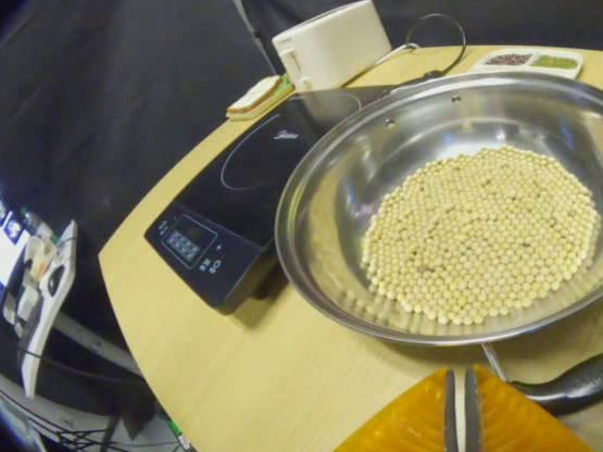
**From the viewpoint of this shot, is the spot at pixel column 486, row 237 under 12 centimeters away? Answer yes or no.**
no

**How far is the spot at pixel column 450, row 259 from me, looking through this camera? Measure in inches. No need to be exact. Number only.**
9

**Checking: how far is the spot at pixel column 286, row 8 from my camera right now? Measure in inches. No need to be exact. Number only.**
35

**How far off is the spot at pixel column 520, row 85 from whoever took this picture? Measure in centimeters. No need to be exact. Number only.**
23

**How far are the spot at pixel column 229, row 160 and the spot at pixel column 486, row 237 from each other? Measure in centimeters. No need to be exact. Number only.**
35

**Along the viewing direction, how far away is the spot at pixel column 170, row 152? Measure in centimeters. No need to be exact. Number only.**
116

